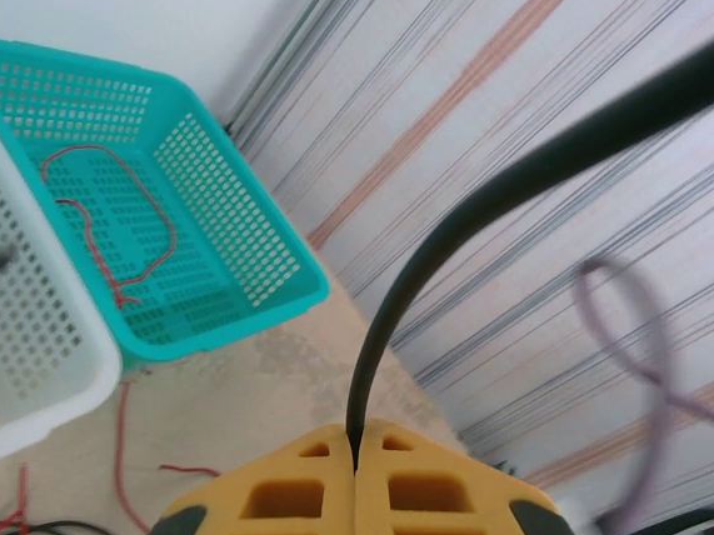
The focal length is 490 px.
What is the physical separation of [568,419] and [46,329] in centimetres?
67.1

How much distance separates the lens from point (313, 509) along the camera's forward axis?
0.235 ft

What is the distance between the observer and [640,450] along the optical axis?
0.677 m

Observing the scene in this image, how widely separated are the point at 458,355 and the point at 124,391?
0.505 metres

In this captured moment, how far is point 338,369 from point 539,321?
0.986 ft

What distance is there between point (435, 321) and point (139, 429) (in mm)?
482

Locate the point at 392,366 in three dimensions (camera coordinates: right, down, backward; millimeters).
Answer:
(52, 147, -723)

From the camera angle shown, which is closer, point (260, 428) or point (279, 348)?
point (260, 428)

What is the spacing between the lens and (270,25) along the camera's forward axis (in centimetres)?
80.4

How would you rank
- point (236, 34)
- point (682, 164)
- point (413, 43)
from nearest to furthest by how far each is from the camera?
point (682, 164), point (413, 43), point (236, 34)

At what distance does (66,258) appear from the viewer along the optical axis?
34.9 centimetres

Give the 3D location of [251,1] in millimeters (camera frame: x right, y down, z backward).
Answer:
(-161, -406, -737)

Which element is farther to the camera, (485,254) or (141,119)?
(485,254)

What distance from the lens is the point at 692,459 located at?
0.650 metres

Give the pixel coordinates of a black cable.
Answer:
[454, 226]

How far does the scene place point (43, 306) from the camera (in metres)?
0.344

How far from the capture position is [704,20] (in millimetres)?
556

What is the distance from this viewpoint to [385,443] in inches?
3.25
